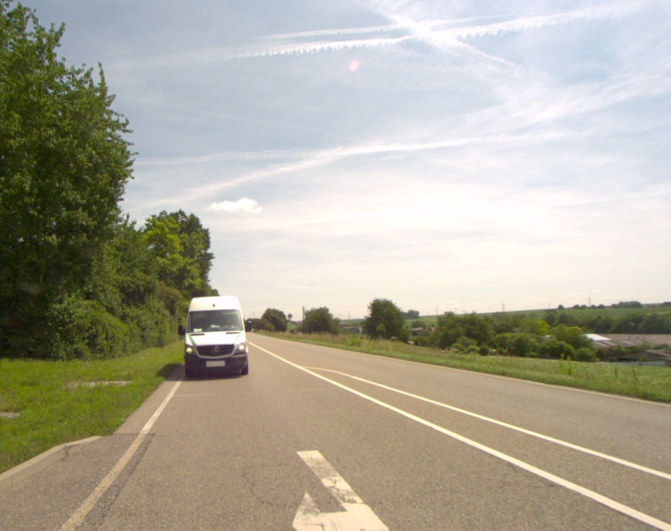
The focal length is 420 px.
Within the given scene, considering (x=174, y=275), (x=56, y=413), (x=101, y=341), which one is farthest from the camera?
(x=174, y=275)

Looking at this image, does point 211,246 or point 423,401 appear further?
point 211,246

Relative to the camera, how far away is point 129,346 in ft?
64.7

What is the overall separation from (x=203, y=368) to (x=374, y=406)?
5418mm

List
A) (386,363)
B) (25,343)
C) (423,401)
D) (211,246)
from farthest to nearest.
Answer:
(211,246), (386,363), (25,343), (423,401)

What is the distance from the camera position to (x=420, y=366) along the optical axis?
16508 millimetres

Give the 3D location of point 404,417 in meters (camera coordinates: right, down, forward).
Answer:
(1.14, 2.64, 7.45)

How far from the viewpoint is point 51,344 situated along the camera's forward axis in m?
13.5

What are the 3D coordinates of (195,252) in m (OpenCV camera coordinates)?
(-19.18, -2.06, 55.08)

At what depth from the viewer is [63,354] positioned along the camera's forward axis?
1332cm

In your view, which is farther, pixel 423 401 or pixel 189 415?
pixel 423 401

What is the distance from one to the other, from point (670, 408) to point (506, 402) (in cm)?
268

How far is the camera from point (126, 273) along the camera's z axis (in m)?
25.0

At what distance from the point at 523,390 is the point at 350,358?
989 cm

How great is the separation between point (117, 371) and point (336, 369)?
7797 mm

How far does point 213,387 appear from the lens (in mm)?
10632

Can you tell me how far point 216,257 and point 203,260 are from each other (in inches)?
191

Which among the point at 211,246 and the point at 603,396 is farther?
the point at 211,246

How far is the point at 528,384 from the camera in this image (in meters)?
12.2

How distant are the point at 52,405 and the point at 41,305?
7.96 metres

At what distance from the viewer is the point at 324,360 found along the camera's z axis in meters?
18.3

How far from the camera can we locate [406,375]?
1355 cm

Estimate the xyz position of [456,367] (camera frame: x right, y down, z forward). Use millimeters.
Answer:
(4034, 3620, 15677)
